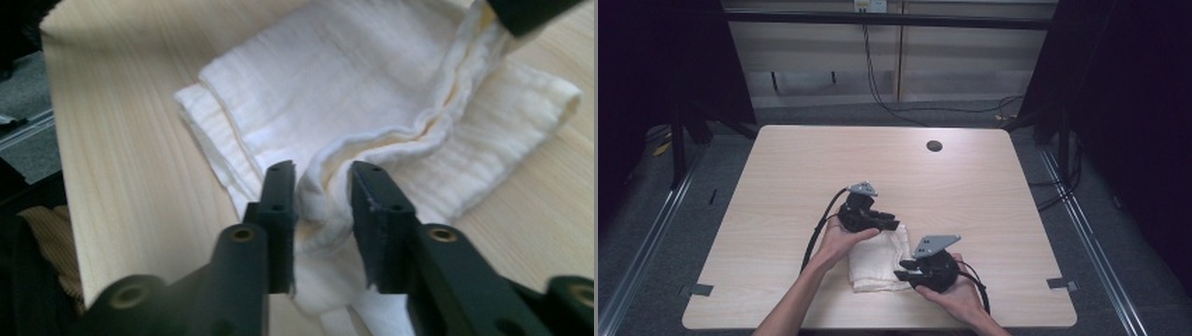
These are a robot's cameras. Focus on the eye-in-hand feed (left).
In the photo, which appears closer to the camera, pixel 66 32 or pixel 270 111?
pixel 270 111

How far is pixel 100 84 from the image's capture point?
200mm

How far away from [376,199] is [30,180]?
1308 millimetres

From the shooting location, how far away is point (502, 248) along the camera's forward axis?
0.121 metres

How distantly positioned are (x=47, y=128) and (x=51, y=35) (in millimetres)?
1152

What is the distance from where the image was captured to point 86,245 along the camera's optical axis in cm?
14.3

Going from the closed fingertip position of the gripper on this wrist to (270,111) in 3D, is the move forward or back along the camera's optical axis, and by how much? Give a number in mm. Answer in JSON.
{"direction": "forward", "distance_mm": 51}

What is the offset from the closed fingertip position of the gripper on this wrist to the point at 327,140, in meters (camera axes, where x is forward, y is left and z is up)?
(0.031, -0.006, 0.019)

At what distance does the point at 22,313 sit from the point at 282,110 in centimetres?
18.0

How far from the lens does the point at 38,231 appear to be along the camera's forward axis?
0.788ft

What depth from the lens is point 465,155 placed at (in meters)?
0.124

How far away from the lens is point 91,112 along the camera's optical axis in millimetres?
187

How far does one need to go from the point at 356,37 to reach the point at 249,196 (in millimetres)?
118

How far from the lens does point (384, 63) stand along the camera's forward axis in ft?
0.560

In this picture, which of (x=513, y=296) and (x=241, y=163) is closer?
(x=513, y=296)

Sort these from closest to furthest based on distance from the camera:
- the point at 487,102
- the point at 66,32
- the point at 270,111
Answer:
1. the point at 487,102
2. the point at 270,111
3. the point at 66,32

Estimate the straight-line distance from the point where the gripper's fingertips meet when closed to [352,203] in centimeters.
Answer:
1.9

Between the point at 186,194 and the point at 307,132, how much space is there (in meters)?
0.067

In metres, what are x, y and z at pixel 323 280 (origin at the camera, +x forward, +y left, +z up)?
(0.109, -0.009, -0.041)

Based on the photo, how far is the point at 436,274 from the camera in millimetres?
56

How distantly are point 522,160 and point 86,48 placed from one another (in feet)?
0.916

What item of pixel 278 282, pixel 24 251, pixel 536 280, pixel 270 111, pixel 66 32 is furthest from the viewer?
pixel 66 32

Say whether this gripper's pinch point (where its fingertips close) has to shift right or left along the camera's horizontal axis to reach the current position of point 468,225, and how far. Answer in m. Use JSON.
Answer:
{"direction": "right", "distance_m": 0.057}

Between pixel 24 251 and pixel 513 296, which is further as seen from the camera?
pixel 24 251

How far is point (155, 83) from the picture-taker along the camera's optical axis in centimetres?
19.4

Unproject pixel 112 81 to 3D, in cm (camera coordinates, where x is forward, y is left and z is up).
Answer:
(20.0, 12.1, 5.7)

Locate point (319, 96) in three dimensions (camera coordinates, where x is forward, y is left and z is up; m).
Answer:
(0.165, -0.012, 0.038)
